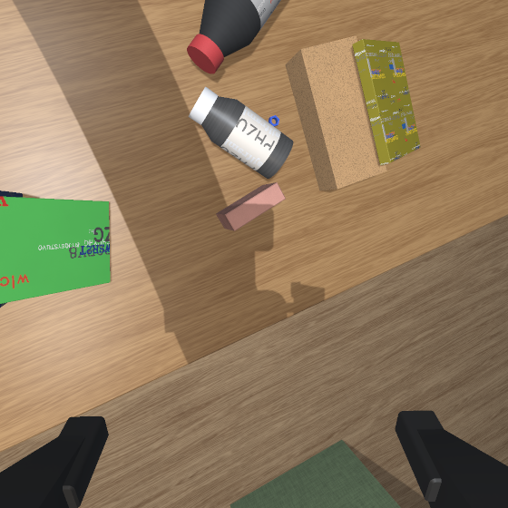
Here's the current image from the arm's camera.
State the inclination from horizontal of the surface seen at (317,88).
1°
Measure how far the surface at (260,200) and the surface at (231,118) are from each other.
75 mm
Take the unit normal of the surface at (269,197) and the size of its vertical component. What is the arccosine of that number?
0°
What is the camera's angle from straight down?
19°
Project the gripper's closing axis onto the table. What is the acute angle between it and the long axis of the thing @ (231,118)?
31°
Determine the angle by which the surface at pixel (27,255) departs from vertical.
46°
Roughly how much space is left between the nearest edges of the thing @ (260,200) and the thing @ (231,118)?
5 mm
